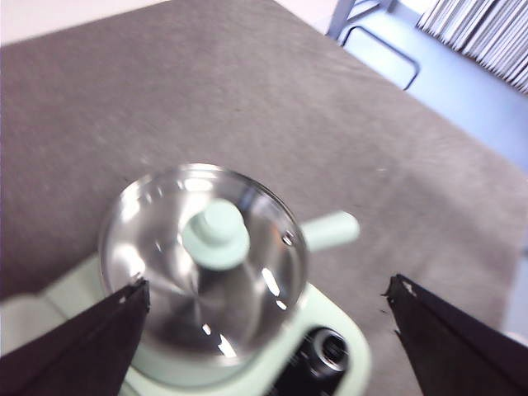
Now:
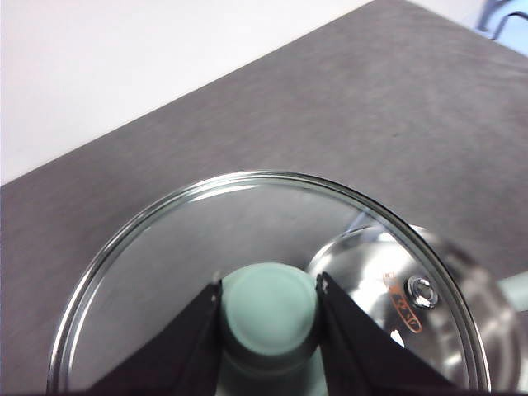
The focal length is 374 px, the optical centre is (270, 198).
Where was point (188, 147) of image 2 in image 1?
[5, 101]
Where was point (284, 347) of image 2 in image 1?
moved
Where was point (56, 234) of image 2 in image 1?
out of view
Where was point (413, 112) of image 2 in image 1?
[256, 91]
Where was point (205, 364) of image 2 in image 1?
on the gripper
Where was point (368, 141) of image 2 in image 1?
[211, 113]
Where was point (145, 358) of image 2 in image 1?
on the gripper
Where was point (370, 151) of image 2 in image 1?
[213, 122]
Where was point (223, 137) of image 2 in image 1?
[50, 94]
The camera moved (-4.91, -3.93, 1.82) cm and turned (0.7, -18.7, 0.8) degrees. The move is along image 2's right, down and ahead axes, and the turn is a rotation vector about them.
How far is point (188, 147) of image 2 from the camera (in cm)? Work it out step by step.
In image 1: (5, 101)
Lens distortion: small
Without the rotation = (5, 101) rotated by (-0.7, 18.7, -0.8) degrees = (158, 122)
Parallax in x = 158 - 188 = -30 px
Pixels from centre = 158 - 270 = -112 px
Depth = (focal length * move right - pixels from centre * move ahead) / parallax = (374 * (-4.91) - (-112) * 1.82) / (-30) = (-1836.34 - (-203.84)) / (-30) = -1632.5 / (-30) = 54.4 cm
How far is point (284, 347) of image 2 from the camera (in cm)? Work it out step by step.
In image 1: it moved, so can't triangulate
Depth by eye: about 9.6 cm
